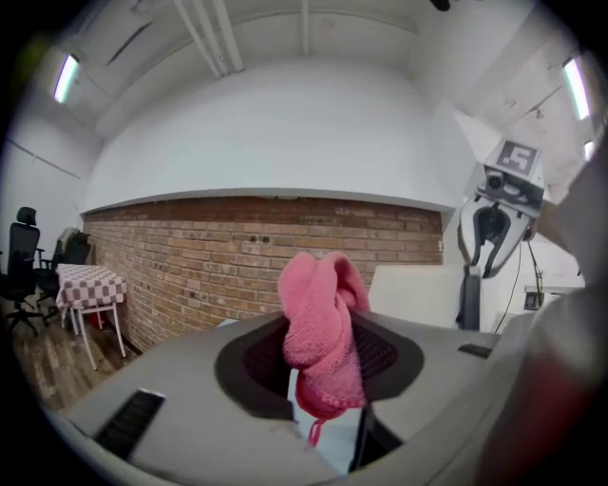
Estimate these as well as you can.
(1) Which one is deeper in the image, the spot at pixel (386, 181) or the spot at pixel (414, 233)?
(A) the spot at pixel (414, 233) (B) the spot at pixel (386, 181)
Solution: A
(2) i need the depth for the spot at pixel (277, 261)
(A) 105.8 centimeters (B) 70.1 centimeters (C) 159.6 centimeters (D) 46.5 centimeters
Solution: B
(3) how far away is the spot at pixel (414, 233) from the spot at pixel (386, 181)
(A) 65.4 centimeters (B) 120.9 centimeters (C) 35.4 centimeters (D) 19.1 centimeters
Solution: C
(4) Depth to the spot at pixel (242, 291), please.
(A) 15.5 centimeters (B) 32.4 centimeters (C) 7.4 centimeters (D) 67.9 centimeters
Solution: D
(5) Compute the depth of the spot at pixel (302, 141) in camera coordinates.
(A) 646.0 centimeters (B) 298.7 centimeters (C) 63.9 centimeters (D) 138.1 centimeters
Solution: C
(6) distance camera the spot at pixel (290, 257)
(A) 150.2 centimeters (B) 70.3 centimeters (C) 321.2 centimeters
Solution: B
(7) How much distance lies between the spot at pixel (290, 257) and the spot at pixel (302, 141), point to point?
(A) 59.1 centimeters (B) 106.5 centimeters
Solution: A
